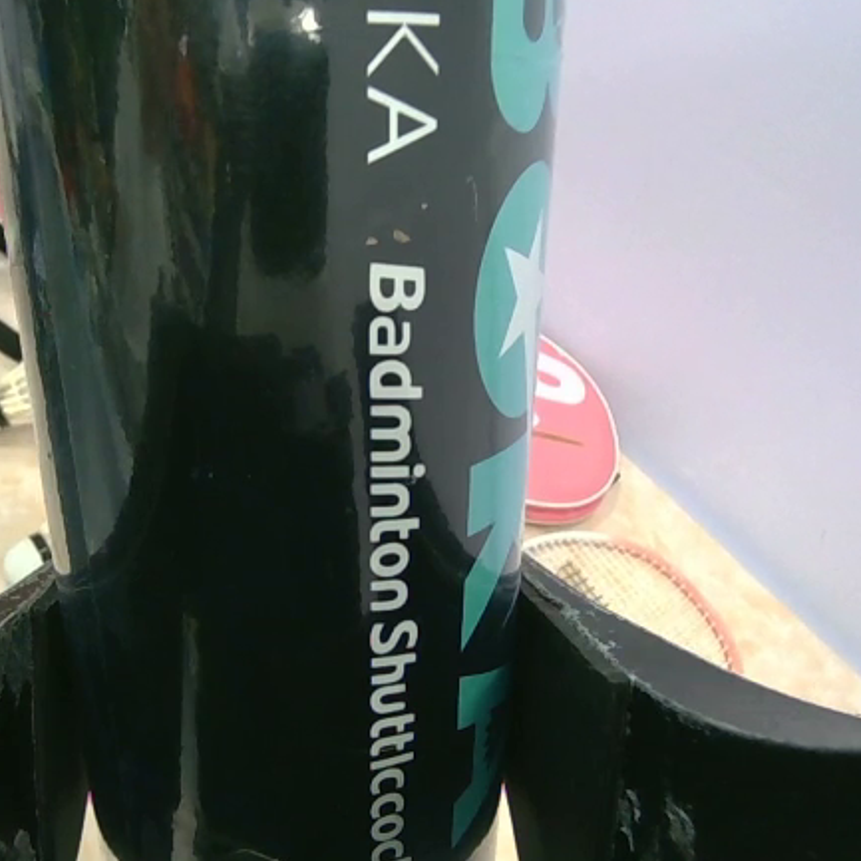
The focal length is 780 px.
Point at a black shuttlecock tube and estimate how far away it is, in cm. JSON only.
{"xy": [275, 175], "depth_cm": 7.0}
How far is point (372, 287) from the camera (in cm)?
7.5
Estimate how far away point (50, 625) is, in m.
0.10
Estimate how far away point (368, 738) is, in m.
0.09
